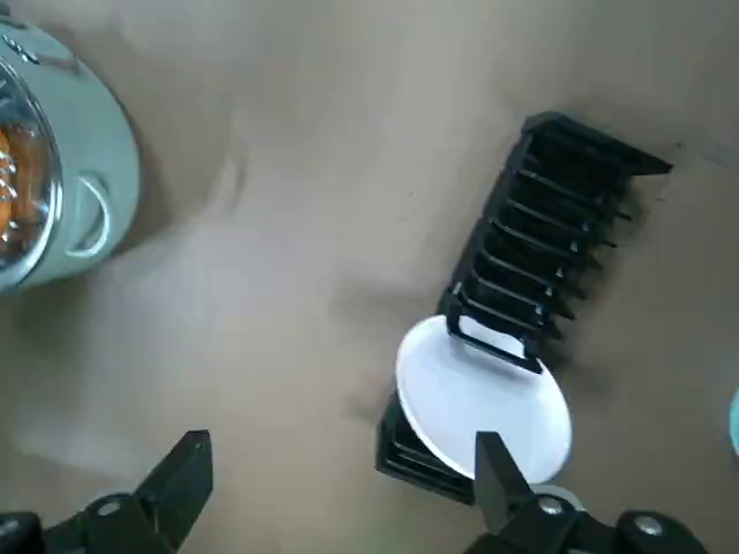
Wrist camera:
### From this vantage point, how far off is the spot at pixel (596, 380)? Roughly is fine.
52 cm

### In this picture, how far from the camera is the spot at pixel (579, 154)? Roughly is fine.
42 cm

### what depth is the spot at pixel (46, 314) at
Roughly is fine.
54 cm

